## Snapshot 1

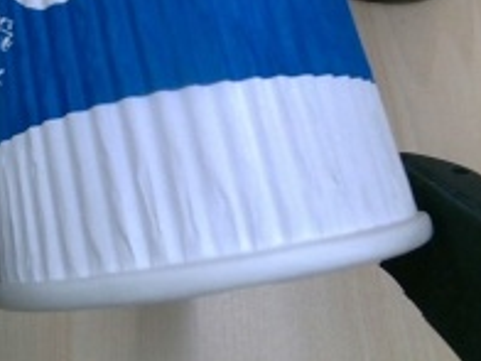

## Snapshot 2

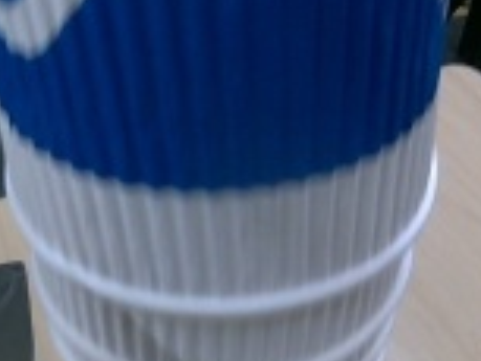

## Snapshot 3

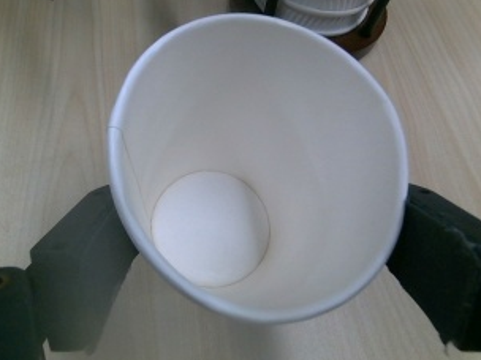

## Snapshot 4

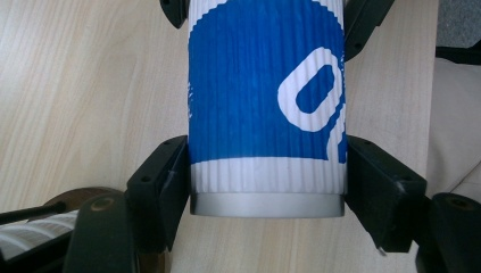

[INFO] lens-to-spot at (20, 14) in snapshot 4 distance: 21.3 cm
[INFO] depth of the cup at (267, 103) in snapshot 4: 6.7 cm
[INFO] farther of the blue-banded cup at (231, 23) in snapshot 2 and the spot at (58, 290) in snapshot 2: the spot at (58, 290) in snapshot 2
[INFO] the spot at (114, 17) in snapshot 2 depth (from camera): 8.1 cm
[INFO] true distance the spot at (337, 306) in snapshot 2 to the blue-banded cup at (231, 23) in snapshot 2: 5.2 cm
